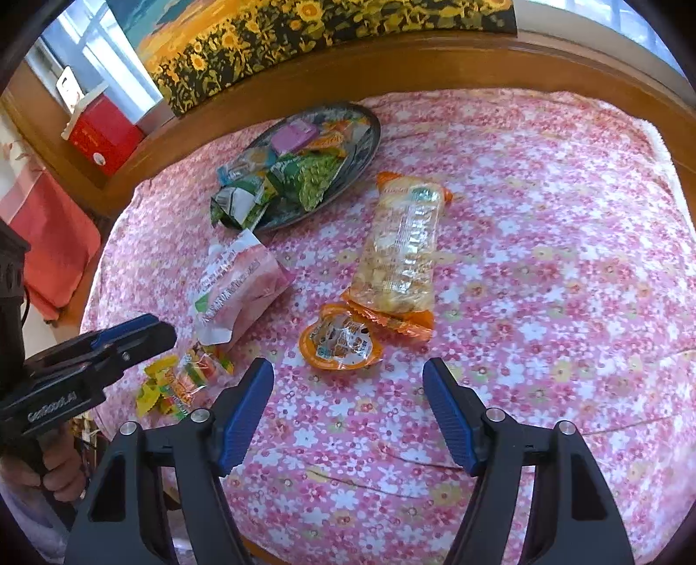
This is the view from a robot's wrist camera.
Question: Estimate, in the real 3D scene, the distance from the point at column 211, row 277 to the point at column 180, row 398. Reply in plain English.
Answer: A string stretched from the point at column 211, row 277 to the point at column 180, row 398 would measure 8.5 centimetres.

Question: How far does the long cracker pack lie from the point of view of this shot? Reply in plain English. Not visible? Then just say "can't see it".
Answer: The long cracker pack is at a depth of 13.9 centimetres.

Question: what is distance of the pink floral cloth @ column 543, row 260 to the camera
Reply in plain English. Not visible? Then just say "can't see it".
Answer: The range from the camera to the pink floral cloth @ column 543, row 260 is 12.2 centimetres.

Question: the depth at the dark round tray? Reply in plain English. Not visible? Then just say "can't see it".
Answer: The distance from the camera to the dark round tray is 19.6 centimetres.

Question: Locate an orange jelly cup with one point. Not visible? Then just say "can't see it".
Answer: column 339, row 343

